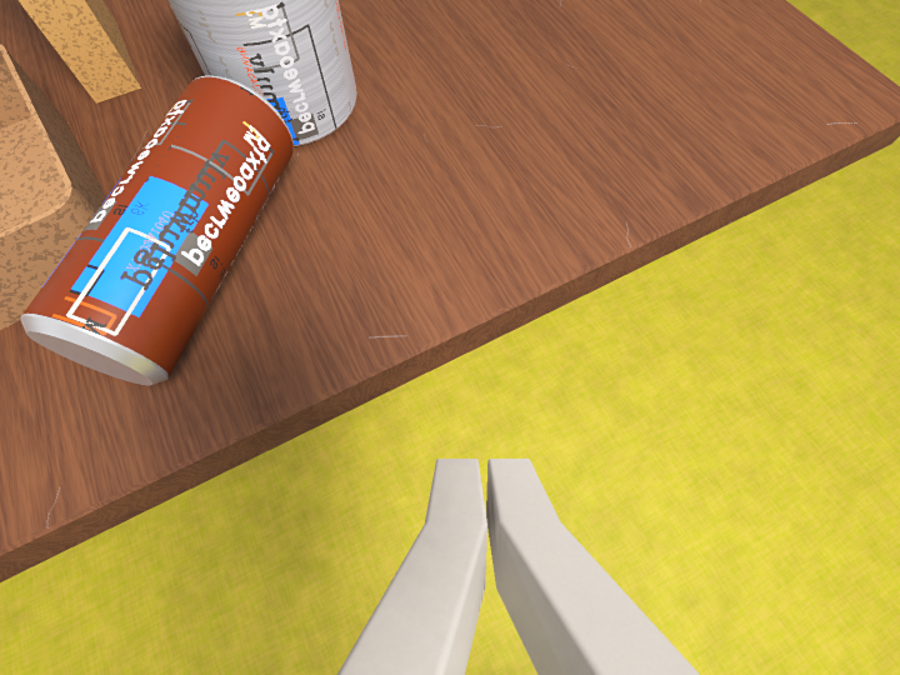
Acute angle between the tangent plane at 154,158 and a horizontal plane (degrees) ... 8°
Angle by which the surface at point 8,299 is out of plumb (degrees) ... 0°
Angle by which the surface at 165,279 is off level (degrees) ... 54°
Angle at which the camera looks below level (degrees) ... 65°
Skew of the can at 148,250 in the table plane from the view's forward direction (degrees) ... 18°
